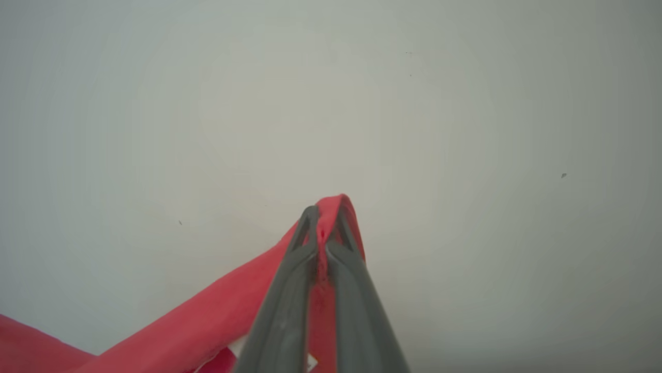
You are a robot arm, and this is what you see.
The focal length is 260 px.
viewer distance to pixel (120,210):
19.3 in.
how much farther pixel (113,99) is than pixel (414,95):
3.9 in.
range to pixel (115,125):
18.0 in.
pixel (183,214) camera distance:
18.1 in.
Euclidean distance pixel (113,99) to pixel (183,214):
9.8 in.
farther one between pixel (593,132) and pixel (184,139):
Pixel (184,139).
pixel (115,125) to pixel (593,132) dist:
29.6 in.
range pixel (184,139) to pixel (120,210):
8.5 in.
